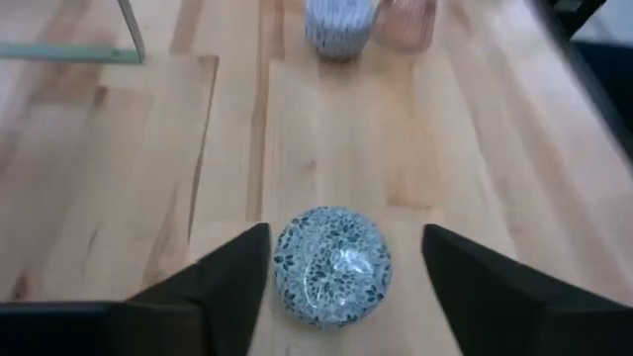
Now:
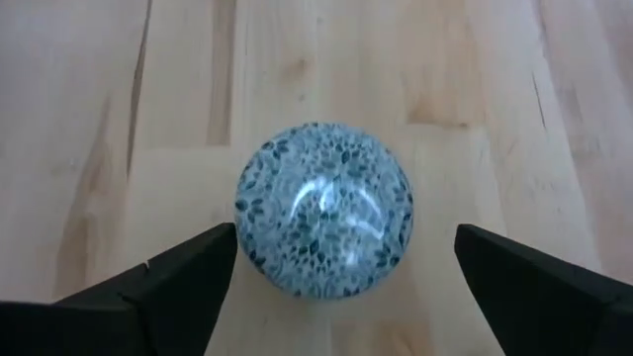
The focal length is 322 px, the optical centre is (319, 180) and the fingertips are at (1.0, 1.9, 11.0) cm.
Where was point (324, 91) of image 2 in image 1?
[328, 182]
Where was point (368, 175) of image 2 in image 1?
[360, 240]
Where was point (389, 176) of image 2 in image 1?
[374, 241]
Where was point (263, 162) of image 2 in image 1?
[293, 231]
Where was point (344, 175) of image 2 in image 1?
[345, 240]
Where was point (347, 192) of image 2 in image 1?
[347, 251]
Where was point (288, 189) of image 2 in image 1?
[309, 249]
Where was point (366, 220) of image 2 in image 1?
[360, 269]
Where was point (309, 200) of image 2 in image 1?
[322, 256]
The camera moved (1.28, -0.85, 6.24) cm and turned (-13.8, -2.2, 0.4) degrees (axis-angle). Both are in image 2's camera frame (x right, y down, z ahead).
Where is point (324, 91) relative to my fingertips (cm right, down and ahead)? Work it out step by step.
Match in image 1: (328, 182)
Lens distortion: small
Corrected for the turn = (328, 182) rotated by (13.8, 2.2, -0.4) degrees = (341, 103)
Shift in x = 341 - 324 = 17 px
Pixels from centre = 341 - 319 = 22 px
Depth = (focal length * move right - pixels from centre * move ahead) / shift = (322 * 1.28 - 22 * 6.24) / 17 = (412.16 - 137.28) / 17 = 274.88 / 17 = 16.2 cm
Right of the camera = (x - centre x) * depth / focal length = (324 - 319) * 16.2 / 322 = 0.3 cm
Down from the camera = (y - centre y) * depth / focal length = (91 - 180) * 16.2 / 322 = -4.5 cm
From the fingertips = (right, down, depth) - fingertips = (0.3, -4.5, 16.2) - (1.0, 1.9, 11.0) = (-0.7, -6.4, 5.2) cm
If I closed now, would that point be between the fingertips? no
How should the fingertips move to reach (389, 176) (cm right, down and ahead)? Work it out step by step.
Match in image 1: (374, 241)
Lens distortion: small, but the shift is too small to rely on once the turn is undone
Depth: about 11.4 cm
Right of the camera = (x - centre x) * depth / focal length = (389 - 319) * 11.4 / 322 = 2.5 cm
Down from the camera = (y - centre y) * depth / focal length = (176 - 180) * 11.4 / 322 = -0.1 cm
From the fingertips = (right, down, depth) - fingertips = (2.5, -0.1, 11.4) - (1.0, 1.9, 11.0) = (1.5, -2.0, 0.4) cm
If I closed now, would that point be between the fingertips? maybe
